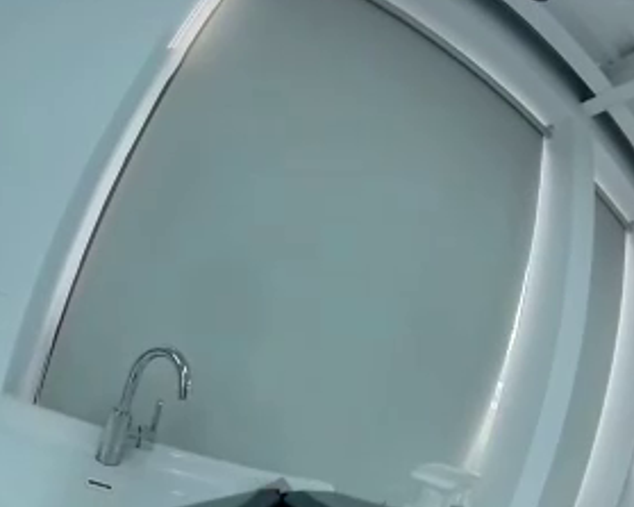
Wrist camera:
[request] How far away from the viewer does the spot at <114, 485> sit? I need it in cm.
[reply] ~45.7 cm
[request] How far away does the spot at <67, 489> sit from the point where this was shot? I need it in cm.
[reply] ~39.5 cm
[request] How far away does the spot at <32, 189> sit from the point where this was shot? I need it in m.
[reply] ~0.604 m
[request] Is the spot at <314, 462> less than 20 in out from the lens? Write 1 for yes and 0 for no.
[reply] 0
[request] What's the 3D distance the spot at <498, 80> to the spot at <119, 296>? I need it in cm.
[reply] ~189.1 cm
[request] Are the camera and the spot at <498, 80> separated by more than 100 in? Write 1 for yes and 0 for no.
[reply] 0
